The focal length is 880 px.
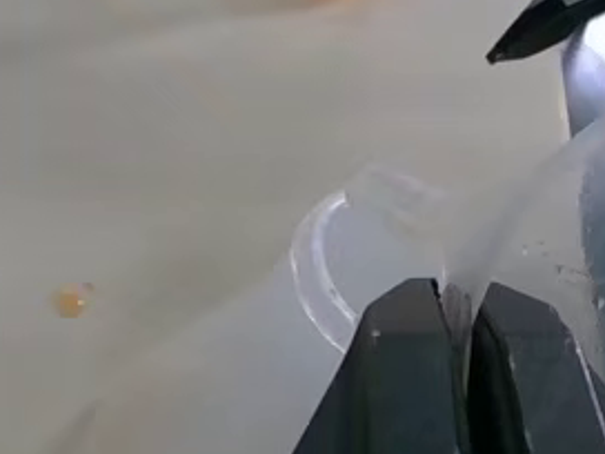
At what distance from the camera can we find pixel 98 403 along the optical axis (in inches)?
11.46

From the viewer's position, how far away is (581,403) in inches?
2.68

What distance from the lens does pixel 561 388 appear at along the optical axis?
7.0 centimetres

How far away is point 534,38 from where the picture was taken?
333 millimetres

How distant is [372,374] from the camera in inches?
2.79

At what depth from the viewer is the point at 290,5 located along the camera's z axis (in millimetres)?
467

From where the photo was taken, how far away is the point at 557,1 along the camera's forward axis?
1.072 feet

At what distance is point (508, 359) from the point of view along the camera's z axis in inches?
2.87

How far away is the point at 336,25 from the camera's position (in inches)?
18.58
